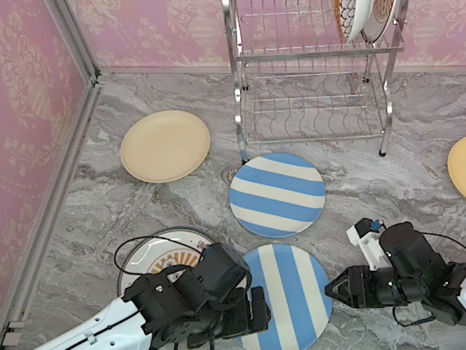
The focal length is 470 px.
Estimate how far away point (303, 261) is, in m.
0.911
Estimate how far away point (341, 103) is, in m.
1.181
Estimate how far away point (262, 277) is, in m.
0.885
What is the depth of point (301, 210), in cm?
97.0
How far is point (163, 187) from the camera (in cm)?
101.8
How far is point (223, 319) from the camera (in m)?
0.697
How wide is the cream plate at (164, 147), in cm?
21.1
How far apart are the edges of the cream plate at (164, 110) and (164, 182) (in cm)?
19.3
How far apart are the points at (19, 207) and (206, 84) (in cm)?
49.9
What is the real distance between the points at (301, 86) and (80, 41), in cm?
57.0
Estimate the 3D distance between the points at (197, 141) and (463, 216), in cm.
60.2
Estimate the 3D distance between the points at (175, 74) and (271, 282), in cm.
61.2
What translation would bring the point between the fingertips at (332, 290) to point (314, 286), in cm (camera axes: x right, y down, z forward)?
-3.3, -0.2, 1.3
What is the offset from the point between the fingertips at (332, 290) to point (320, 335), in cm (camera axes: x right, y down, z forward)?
-2.6, 6.2, -4.2
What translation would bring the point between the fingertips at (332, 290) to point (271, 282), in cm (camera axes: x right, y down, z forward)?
-11.2, -0.5, 2.7
